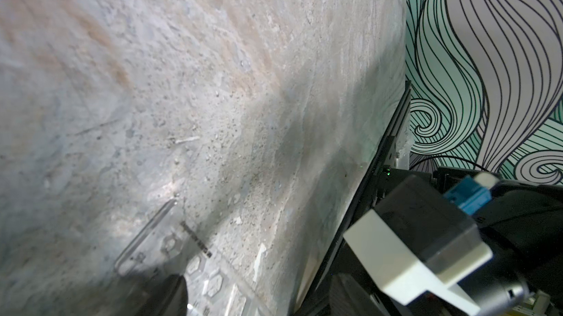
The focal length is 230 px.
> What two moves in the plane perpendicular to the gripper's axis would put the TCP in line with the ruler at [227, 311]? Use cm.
Left: 1.7 centimetres; down: 4.2 centimetres
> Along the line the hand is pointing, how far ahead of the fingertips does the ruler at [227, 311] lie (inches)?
0.6 inches
